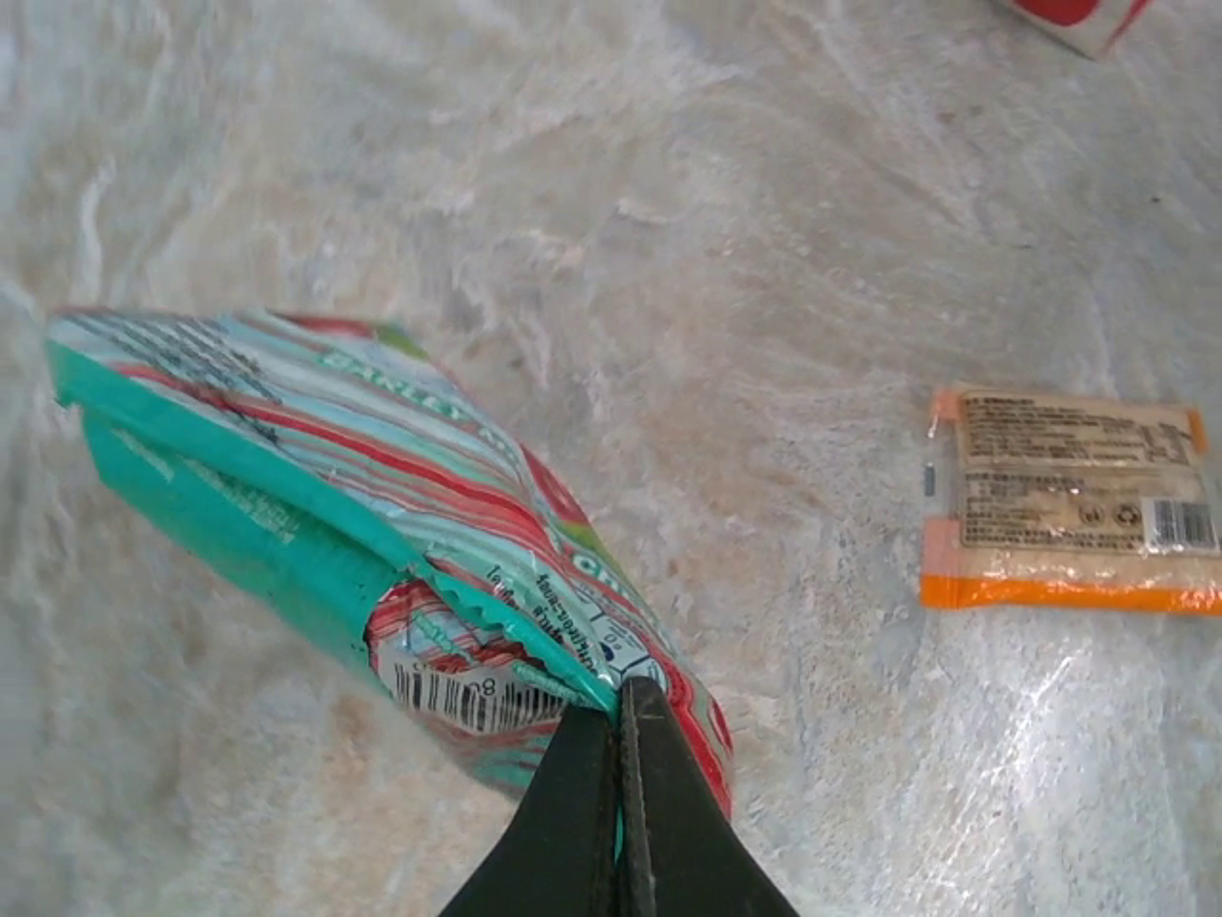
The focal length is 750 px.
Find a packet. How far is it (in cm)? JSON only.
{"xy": [1066, 501], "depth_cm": 25.0}
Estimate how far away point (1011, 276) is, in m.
0.288
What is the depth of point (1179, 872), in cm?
23.0
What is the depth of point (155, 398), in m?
0.092
